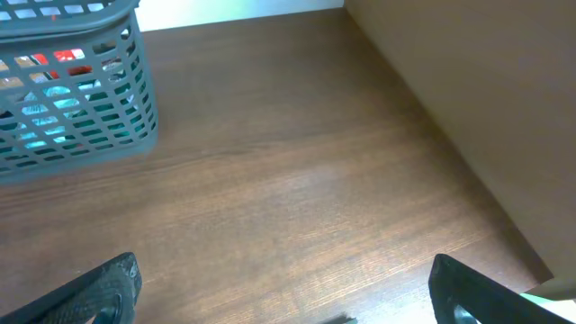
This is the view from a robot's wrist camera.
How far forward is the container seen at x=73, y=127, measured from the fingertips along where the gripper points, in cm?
31.6 centimetres or so.

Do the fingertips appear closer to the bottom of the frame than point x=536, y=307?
No.

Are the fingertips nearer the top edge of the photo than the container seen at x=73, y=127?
No.

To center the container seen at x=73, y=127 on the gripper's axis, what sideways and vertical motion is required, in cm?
You'd move 30.0 centimetres left and 5.4 centimetres down.

